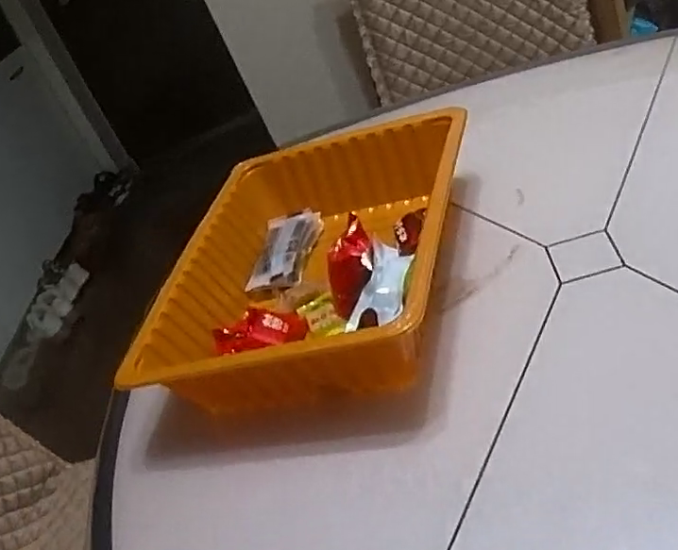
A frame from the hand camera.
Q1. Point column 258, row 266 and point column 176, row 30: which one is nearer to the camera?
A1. Point column 258, row 266

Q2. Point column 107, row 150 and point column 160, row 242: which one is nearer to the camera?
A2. Point column 160, row 242

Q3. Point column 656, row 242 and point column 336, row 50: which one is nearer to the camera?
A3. Point column 656, row 242

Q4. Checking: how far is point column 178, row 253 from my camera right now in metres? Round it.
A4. Around 2.5 m

